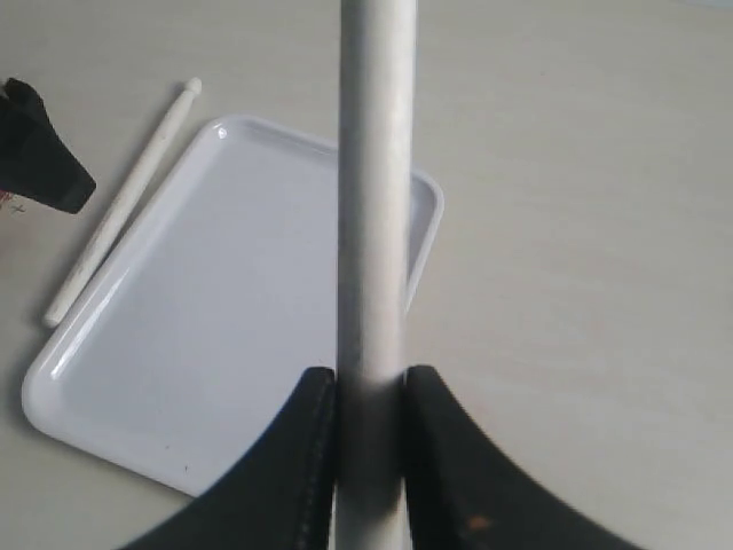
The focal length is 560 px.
1. Which is at less depth: pixel (372, 342) or pixel (242, 289)? Format: JSON
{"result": "pixel (372, 342)"}
2. Tell me the distance from the viewpoint to pixel (291, 202). Give it in cm. Format: JSON
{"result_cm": 41}
3. What depth does the camera see the tray @ (230, 311) at (cm)? Format: JSON
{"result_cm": 36}
4. What's the additional depth of pixel (140, 102) compared with pixel (637, 383) (cm)? Format: JSON
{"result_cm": 9}
5. How far are pixel (291, 202) and the tray @ (230, 311) from each other (cm)? Format: JSON
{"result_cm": 9}
6. Report the point-to-point distance between pixel (326, 275) and pixel (304, 163). Give it in cm. Format: JSON
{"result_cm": 10}
7. Work out how far pixel (326, 275) is from the camera's viewpoint. Give it in cm. Format: JSON
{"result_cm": 38}
